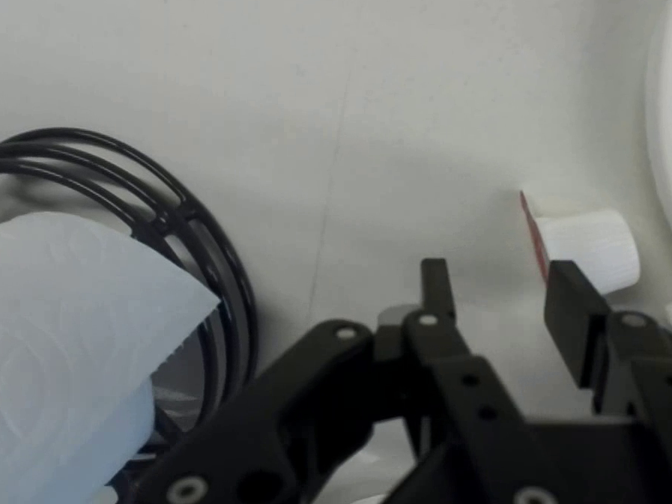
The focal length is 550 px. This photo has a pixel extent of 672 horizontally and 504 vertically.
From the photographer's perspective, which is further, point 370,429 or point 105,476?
point 105,476

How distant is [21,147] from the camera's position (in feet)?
0.795

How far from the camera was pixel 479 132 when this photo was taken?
19.2 cm

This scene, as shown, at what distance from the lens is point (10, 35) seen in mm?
247

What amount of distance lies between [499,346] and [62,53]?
0.217 m

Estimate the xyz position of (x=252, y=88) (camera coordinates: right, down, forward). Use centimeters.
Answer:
(-3.2, -6.3, 21.7)

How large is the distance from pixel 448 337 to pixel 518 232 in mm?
95

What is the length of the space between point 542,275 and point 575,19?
9.0 cm

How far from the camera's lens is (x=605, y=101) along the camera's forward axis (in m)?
0.175

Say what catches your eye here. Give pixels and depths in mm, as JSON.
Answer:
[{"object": "capsule", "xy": [592, 243], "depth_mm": 171}]

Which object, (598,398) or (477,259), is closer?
(598,398)

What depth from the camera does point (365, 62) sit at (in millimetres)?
198

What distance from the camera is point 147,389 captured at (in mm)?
222

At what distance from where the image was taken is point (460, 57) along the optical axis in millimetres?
186

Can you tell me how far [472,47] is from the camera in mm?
184

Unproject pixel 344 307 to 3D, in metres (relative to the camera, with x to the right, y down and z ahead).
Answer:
(0.004, 0.024, 0.237)

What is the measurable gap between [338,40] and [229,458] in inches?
6.18

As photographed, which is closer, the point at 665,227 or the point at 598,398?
the point at 598,398
